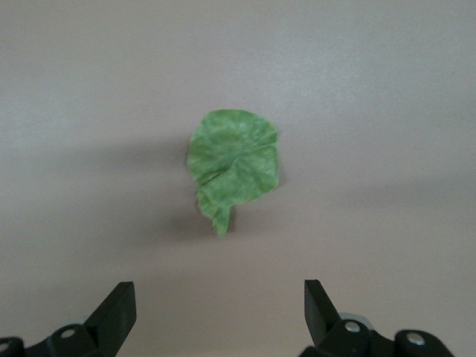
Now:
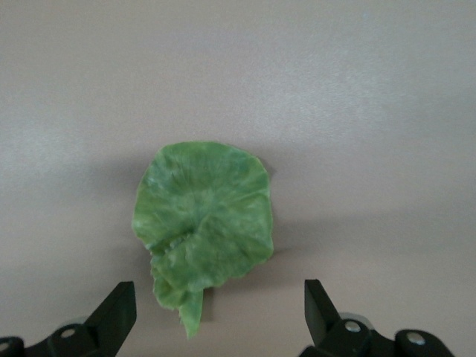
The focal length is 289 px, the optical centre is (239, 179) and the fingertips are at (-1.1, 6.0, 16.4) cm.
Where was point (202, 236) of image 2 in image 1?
[233, 171]
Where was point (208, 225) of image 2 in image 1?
[237, 164]
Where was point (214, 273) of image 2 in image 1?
[239, 195]
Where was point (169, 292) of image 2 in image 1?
[209, 207]
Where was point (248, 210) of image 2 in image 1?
[263, 155]
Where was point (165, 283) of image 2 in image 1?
[206, 201]
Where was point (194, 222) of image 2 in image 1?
[227, 162]
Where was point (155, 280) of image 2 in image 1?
[200, 199]
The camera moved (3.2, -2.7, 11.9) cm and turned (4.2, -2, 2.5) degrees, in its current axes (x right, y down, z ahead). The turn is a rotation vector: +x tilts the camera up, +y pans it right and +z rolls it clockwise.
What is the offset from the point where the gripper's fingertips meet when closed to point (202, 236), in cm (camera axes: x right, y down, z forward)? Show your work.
Same point in image 1: (233, 171)
Lens distortion: small
With the camera's turn undone = (233, 171) rotated by (-4.2, 2, -2.5) degrees = (243, 192)
Shift in y = 192 - 236 = -44 px
Pixels from centre = 192 - 179 = 13 px
Depth = (focal length * move down - pixels from centre * move ahead) / shift = (289 * (-2.7) - 13 * 11.9) / (-44) = (-780.3 - 154.7) / (-44) = -935 / (-44) = 21.2 cm
Right of the camera = (x - centre x) * depth / focal length = (202 - 239) * 21.2 / 289 = -2.7 cm
Down from the camera = (y - centre y) * depth / focal length = (236 - 179) * 21.2 / 289 = 4.2 cm
Offset = (right, down, depth) - fingertips = (-2.7, 4.2, 21.2) - (-1.1, 6.0, 16.4) = (-1.6, -1.8, 4.8) cm
Between the fingers? no
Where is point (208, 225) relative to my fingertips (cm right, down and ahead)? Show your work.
Same point in image 1: (237, 164)
Lens distortion: small
With the camera's turn undone = (237, 164) rotated by (-4.2, 2, -2.5) degrees = (247, 185)
Shift in y = 185 - 225 = -40 px
Pixels from centre = 185 - 179 = 6 px
Depth = (focal length * move down - pixels from centre * move ahead) / shift = (289 * (-2.7) - 6 * 11.9) / (-40) = (-780.3 - 71.4) / (-40) = -851.7 / (-40) = 21.3 cm
Right of the camera = (x - centre x) * depth / focal length = (208 - 239) * 21.3 / 289 = -2.3 cm
Down from the camera = (y - centre y) * depth / focal length = (225 - 179) * 21.3 / 289 = 3.4 cm
Offset = (right, down, depth) - fingertips = (-2.3, 3.4, 21.3) - (-1.1, 6.0, 16.4) = (-1.2, -2.6, 4.9) cm
Between the fingers? no
